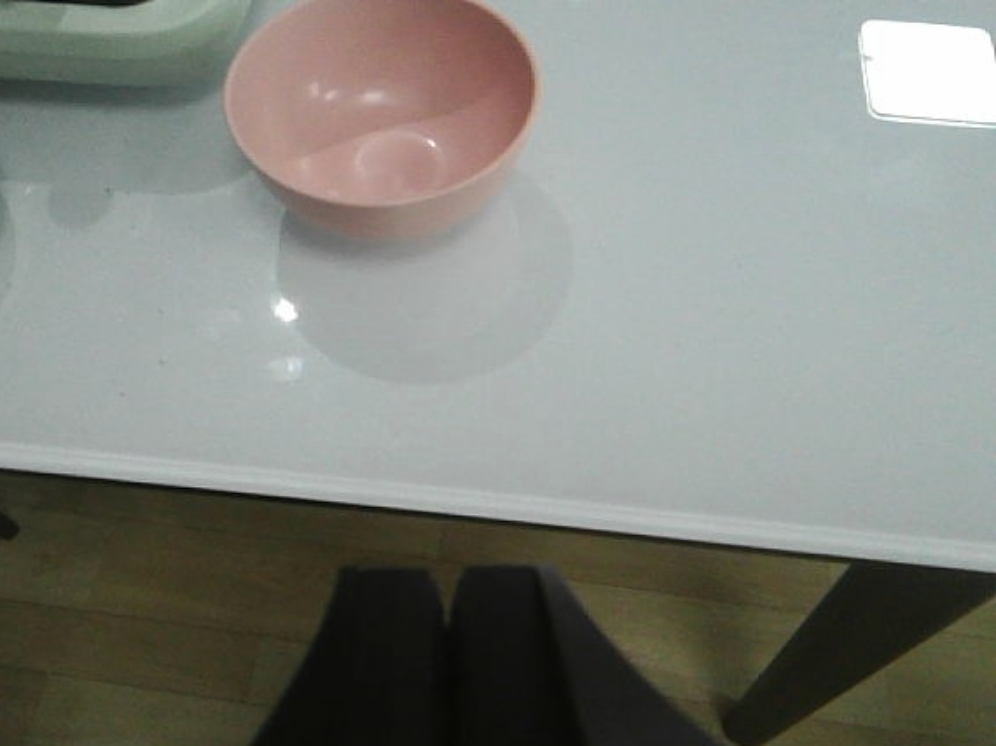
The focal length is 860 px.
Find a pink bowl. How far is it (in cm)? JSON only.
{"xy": [380, 112], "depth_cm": 42.2}
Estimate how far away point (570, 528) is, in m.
0.333
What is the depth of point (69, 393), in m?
0.364
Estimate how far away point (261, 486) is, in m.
0.343
